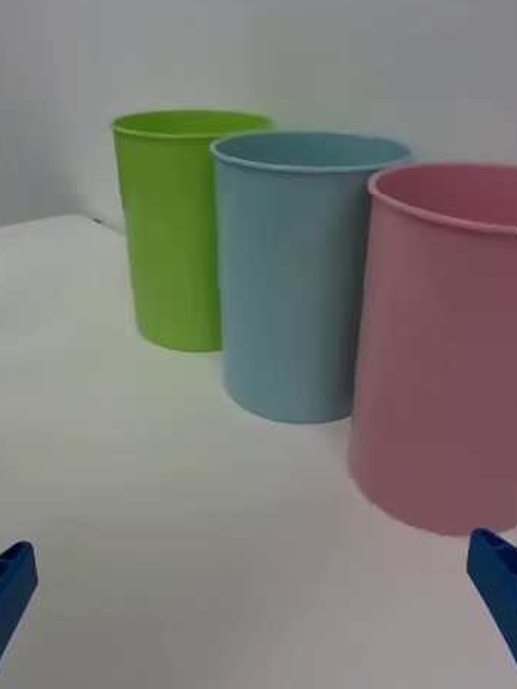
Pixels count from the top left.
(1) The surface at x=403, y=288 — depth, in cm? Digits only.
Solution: 35.2
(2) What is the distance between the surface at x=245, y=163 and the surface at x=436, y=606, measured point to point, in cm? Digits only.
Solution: 32.7
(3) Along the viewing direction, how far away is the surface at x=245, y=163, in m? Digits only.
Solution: 0.430
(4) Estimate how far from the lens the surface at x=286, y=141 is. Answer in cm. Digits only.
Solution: 54.7
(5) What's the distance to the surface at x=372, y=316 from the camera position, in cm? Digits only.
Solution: 39.2
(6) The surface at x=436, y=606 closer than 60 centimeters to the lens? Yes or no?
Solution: Yes
